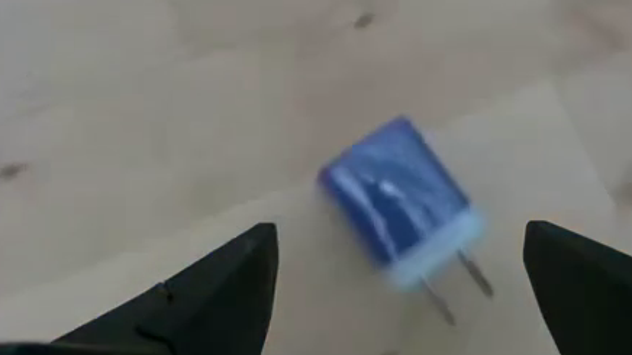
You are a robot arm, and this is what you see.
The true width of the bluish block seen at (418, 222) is 3.5 centimetres.
